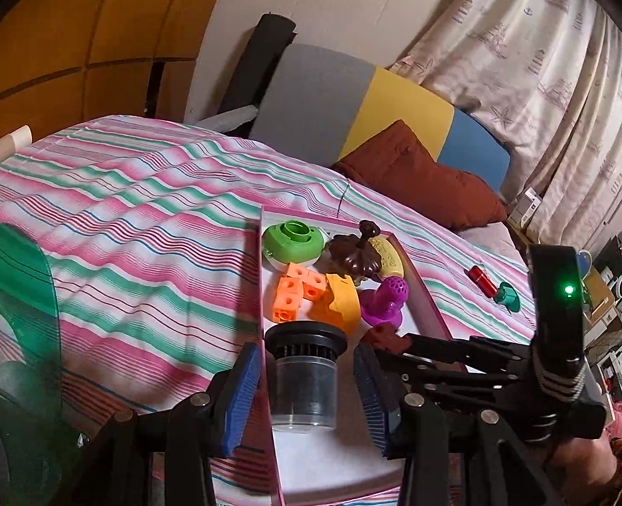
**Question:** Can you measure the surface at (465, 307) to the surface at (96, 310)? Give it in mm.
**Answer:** 454 mm

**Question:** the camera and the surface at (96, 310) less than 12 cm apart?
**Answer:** no

